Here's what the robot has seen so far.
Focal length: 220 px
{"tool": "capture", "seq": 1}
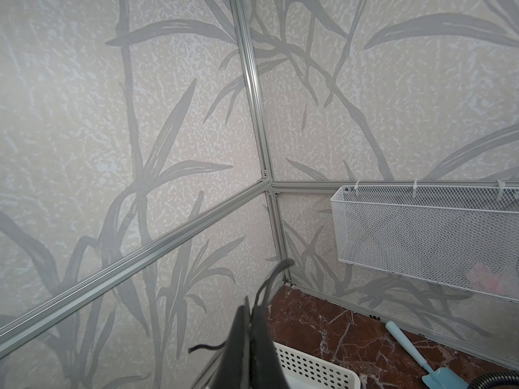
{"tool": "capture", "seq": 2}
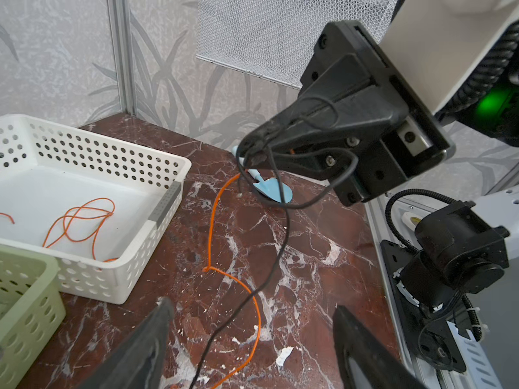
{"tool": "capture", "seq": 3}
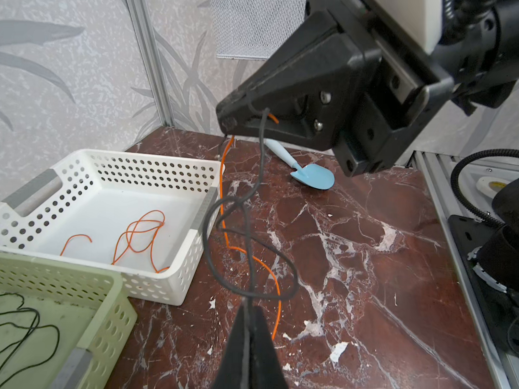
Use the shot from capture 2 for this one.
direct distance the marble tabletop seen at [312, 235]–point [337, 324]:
13.5 inches
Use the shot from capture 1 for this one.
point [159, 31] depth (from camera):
19.0 inches
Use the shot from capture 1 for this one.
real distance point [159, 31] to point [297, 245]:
29.2 inches
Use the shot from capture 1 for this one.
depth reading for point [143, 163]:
18.6 inches
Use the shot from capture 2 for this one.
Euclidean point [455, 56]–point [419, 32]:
0.9 inches
